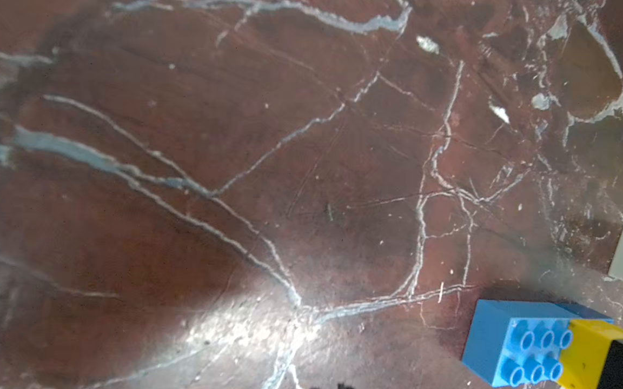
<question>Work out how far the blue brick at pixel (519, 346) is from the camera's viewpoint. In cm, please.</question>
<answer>16.0</answer>
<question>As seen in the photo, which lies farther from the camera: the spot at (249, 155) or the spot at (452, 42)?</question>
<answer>spot at (452, 42)</answer>
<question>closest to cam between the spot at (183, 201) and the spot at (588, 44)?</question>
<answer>spot at (183, 201)</answer>
